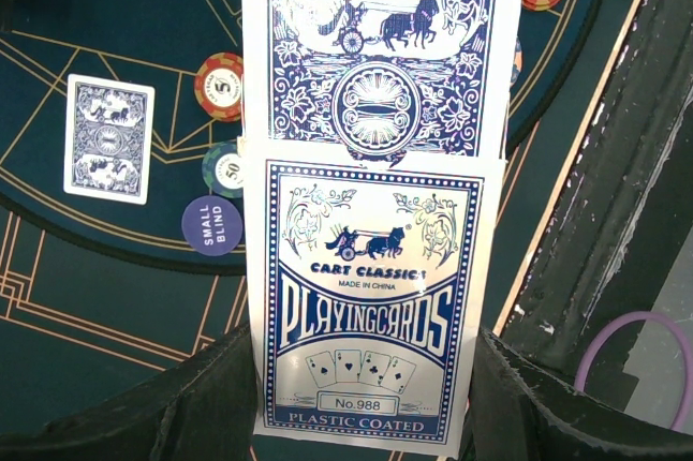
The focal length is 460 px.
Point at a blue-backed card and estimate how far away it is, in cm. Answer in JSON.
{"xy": [108, 104], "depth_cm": 34.1}
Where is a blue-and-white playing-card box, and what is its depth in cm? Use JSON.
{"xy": [380, 69], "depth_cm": 10.9}
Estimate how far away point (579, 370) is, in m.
0.392
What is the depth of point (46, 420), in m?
0.390
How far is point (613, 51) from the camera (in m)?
0.353
